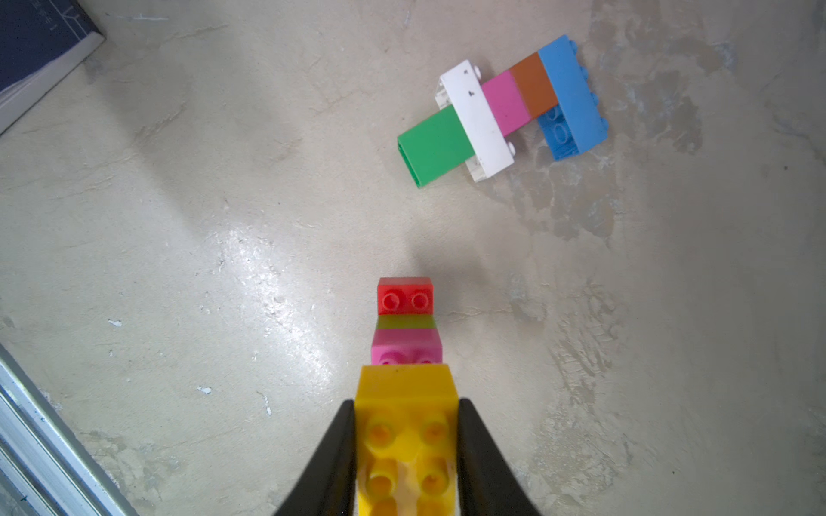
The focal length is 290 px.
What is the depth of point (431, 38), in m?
0.203
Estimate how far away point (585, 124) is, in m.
0.182
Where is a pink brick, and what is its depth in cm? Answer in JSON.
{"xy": [503, 95], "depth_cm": 17.8}
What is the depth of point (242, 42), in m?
0.200
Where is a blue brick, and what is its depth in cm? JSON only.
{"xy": [583, 121], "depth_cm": 18.2}
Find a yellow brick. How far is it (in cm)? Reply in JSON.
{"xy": [405, 396], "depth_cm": 8.5}
